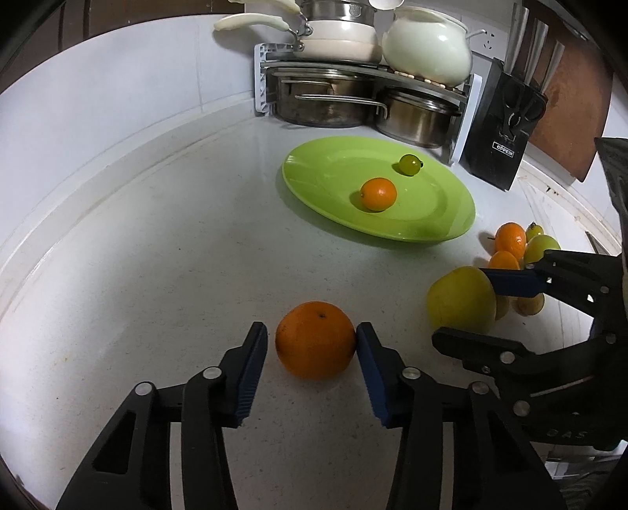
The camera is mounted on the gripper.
What's the camera's distance to point [514, 236]? Report lengths in millimetres. Digits only.
Answer:
173
What depth does the camera see point [461, 244] at? Report lengths in millimetres. Digits only.
Answer:
208
What is the distance between the camera and the large orange at [316, 339]? Report lengths in millimetres. Digits only.
Answer:
108
Point [345, 73]: less than 100 mm from camera?
Answer:
No
I'd like to know the distance between the large orange at [316, 339] and point [205, 241]. Report lengths in millimetres. Digits only.
Answer:
139
Estimate the distance between the camera and point [367, 111]. Report lengths in millimetres. Digits only.
Answer:
402
So how far is point [461, 244] from point [413, 230]? Report lengths in millimetres. Digits only.
Answer:
67
